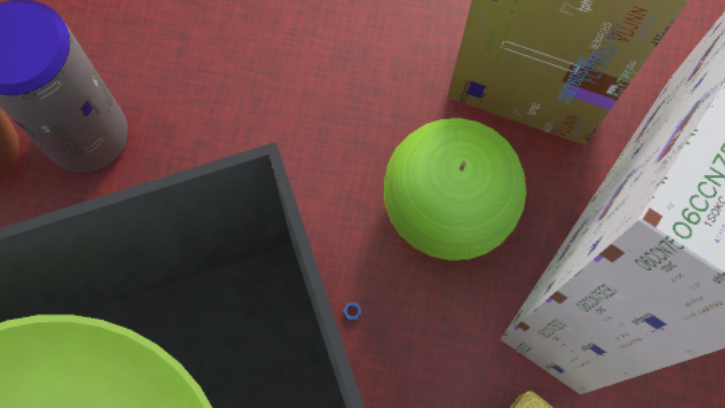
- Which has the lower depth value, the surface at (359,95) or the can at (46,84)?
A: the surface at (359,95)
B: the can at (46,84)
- B
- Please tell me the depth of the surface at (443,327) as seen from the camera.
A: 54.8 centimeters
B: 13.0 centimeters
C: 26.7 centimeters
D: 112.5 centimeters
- A
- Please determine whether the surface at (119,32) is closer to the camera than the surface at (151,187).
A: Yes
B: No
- B
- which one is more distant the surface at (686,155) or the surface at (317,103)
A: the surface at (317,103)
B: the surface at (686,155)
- A
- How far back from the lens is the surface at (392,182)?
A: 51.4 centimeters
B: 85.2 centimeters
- A
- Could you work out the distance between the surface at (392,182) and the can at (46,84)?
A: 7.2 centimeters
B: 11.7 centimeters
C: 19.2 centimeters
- C
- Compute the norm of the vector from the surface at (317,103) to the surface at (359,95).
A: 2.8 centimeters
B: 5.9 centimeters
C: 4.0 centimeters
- A
